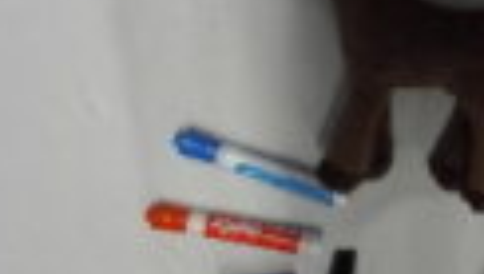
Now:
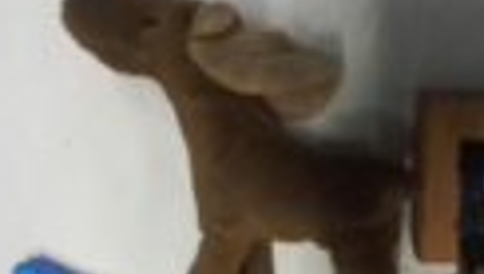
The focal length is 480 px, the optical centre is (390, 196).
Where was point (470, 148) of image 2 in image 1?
out of view
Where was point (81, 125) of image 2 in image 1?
[224, 4]
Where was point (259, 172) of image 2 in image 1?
[406, 22]
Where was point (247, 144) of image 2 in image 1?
out of view
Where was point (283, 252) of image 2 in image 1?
[399, 111]
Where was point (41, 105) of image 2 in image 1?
out of view
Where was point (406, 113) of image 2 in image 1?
out of view
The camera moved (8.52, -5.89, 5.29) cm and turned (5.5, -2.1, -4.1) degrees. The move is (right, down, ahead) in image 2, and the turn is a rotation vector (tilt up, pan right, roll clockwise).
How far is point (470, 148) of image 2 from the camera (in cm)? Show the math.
In image 1: out of view, so can't triangulate
Depth by eye ≈ 23.4 cm
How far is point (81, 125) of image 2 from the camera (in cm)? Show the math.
In image 1: (224, 4)
Lens distortion: small
Corrected for the turn = (224, 4) rotated by (-5.5, 2.1, 4.1) degrees = (260, 47)
Shift in x = 260 - 81 = 179 px
Pixels from centre = 260 - 390 = -130 px
Depth = (focal length × move right - pixels from centre × move ahead) / shift = (480 × 8.52 - (-130) × 5.29) / 179 = (4089.6 - (-687.7)) / 179 = 4777.3 / 179 = 26.7 cm
